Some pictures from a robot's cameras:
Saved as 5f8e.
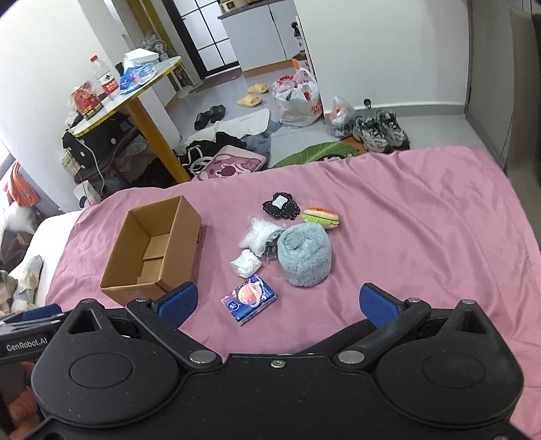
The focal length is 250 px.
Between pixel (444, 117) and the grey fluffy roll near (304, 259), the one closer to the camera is the grey fluffy roll near (304, 259).
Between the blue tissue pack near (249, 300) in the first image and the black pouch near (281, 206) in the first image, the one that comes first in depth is the blue tissue pack.
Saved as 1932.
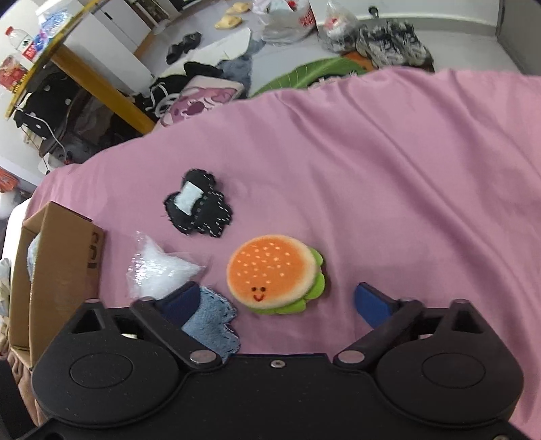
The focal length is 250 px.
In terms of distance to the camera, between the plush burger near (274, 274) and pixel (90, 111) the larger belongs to pixel (90, 111).
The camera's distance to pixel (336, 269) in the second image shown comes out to 0.15 metres.
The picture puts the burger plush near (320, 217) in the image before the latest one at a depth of 0.39 metres.
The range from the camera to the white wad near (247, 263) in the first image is 0.39 metres.
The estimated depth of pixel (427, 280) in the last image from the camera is 0.13 metres.
